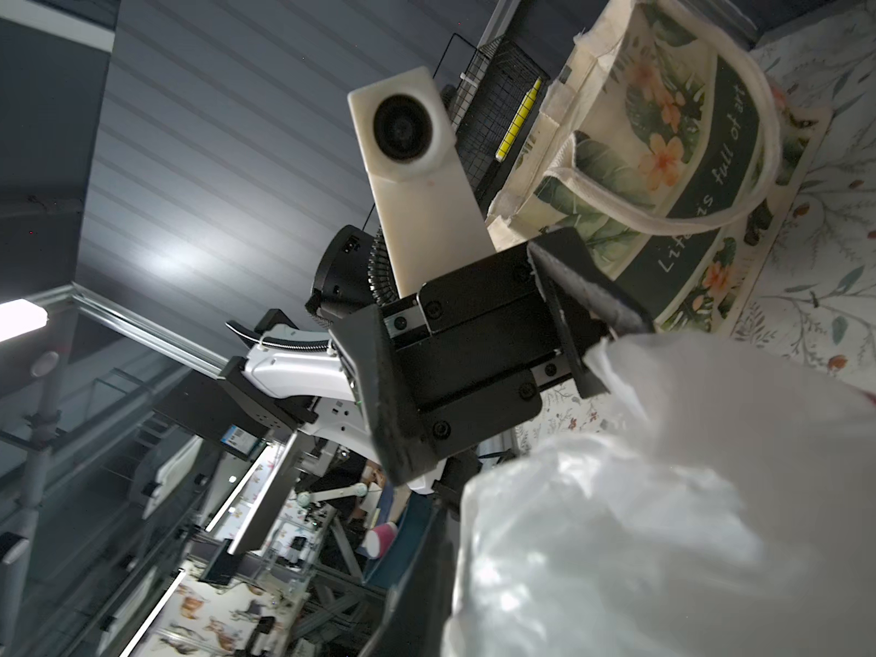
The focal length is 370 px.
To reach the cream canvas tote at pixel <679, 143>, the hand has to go right.
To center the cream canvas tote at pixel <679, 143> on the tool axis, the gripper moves 17 cm to the right and 7 cm up.
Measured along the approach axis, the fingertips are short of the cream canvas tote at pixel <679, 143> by 27 cm.
